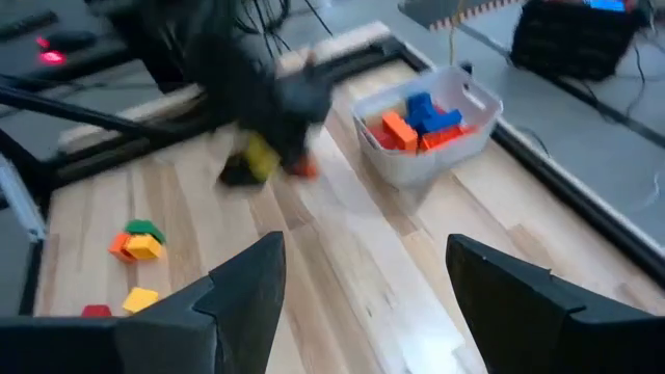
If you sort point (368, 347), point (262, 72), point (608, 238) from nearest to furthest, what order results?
1. point (262, 72)
2. point (368, 347)
3. point (608, 238)

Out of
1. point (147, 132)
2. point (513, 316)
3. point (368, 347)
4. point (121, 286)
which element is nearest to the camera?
point (513, 316)

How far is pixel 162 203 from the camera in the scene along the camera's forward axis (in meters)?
0.560

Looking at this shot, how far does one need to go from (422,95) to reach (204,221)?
40.0cm

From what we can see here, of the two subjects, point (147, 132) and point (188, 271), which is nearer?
point (188, 271)

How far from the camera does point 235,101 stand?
0.867 feet

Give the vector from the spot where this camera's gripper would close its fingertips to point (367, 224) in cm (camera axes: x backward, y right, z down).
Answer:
(-37.6, 3.2, 3.2)

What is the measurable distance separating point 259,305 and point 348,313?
1.158 ft

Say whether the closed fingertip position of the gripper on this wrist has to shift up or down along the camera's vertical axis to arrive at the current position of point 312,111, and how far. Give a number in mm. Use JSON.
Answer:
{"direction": "up", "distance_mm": 97}

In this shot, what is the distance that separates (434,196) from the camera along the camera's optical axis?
50.0cm

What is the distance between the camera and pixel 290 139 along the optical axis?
362 millimetres

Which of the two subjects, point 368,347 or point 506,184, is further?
point 506,184

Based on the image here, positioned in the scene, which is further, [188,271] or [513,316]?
[188,271]

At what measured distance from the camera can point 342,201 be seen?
0.517 m

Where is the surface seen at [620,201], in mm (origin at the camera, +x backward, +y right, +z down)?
(-1420, 1207, 48)

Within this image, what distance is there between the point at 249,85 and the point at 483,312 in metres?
0.238

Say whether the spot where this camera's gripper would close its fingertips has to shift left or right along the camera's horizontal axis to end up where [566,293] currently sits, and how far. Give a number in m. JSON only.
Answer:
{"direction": "right", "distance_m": 0.035}

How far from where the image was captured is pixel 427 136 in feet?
1.642

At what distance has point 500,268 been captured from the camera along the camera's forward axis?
0.255 feet

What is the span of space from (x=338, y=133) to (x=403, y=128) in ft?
0.513

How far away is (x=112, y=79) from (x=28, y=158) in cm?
40.1

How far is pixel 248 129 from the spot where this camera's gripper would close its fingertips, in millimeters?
273

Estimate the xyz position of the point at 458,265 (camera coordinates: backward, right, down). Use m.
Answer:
(-0.097, 0.035, 0.022)

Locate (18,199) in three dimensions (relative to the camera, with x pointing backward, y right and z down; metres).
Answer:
(-0.533, -0.511, 0.017)

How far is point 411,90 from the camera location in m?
0.560

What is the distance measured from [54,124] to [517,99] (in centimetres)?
206.2

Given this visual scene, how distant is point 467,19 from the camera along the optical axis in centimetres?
257.8
